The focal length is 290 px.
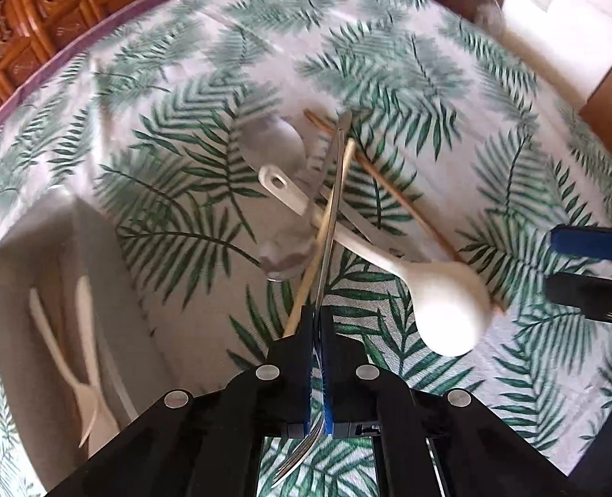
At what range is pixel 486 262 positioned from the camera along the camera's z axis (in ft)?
0.56

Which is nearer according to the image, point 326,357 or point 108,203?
point 326,357

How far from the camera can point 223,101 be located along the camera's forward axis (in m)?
0.22

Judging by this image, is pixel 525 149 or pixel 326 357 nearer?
pixel 326 357

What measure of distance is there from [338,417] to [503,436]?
0.04 meters

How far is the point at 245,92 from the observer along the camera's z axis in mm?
227

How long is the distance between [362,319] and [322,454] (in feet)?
0.28

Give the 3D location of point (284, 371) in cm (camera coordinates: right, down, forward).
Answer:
(-0.7, 3.8, 8.5)

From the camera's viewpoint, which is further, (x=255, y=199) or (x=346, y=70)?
(x=346, y=70)

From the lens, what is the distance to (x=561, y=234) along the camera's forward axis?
116mm

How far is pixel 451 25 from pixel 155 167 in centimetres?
40.6

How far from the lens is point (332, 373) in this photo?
0.270ft

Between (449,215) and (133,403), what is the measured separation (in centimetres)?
21.3

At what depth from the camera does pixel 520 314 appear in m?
0.16

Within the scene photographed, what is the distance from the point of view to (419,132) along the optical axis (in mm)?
207

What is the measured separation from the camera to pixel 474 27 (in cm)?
28.1

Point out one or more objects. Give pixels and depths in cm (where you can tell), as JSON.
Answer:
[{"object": "white tray", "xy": [32, 252]}, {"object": "light chopstick", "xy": [322, 233], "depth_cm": 17.3}]

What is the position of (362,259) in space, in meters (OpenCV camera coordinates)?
(0.034, 0.007, 0.174)
